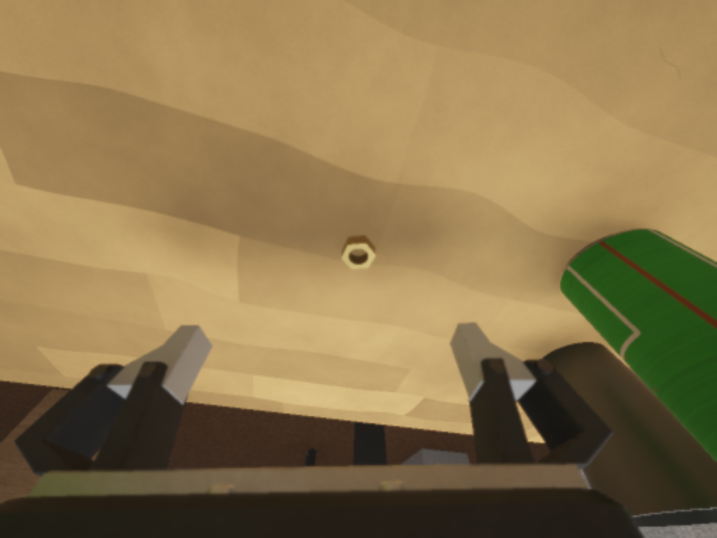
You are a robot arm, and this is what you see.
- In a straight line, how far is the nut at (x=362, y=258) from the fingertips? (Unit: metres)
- 0.054 metres
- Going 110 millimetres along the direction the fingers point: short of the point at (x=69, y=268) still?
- No
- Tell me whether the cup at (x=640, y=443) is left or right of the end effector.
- Right
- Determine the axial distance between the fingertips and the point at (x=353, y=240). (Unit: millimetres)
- 51 millimetres
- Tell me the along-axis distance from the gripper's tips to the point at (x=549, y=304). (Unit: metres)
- 0.053 metres
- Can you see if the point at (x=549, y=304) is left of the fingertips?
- No
